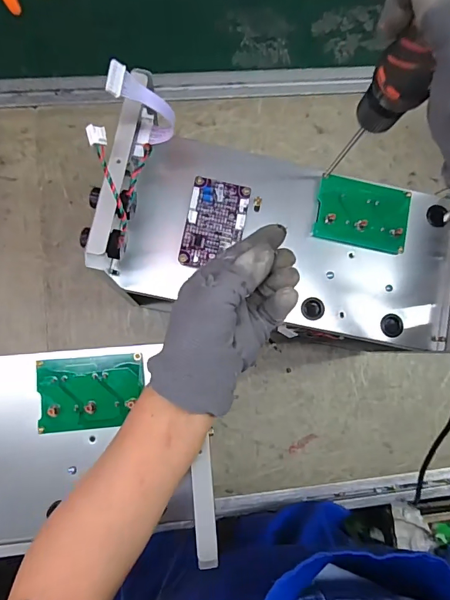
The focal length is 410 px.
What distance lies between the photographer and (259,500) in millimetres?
583

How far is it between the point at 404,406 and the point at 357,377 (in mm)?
86

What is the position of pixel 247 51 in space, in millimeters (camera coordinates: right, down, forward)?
(36, -400, 672)

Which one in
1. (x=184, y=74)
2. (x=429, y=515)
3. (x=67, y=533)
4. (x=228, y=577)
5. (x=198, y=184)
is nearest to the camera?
(x=67, y=533)

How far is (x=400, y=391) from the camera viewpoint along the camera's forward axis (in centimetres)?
62.4

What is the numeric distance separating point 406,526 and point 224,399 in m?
0.46

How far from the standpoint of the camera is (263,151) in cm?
65.7

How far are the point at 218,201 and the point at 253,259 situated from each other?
0.15 meters

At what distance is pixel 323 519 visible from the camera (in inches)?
19.36

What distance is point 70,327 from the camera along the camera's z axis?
600 mm

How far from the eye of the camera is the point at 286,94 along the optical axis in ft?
2.14

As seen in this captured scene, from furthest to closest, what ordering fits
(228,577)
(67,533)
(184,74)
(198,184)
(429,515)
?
(184,74)
(429,515)
(198,184)
(228,577)
(67,533)

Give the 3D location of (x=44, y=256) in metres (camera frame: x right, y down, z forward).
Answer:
(-0.264, -0.063, 0.606)

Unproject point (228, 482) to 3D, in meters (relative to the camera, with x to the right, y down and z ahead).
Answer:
(0.006, 0.262, 0.585)

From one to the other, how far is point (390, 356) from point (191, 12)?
628 mm

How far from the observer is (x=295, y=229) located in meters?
0.58

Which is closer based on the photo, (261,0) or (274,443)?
(274,443)

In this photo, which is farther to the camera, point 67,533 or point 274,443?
point 274,443

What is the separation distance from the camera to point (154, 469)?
0.934 ft

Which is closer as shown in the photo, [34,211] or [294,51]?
[34,211]

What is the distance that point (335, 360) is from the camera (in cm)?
62.6

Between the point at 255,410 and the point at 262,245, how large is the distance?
354mm

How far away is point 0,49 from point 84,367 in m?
0.53
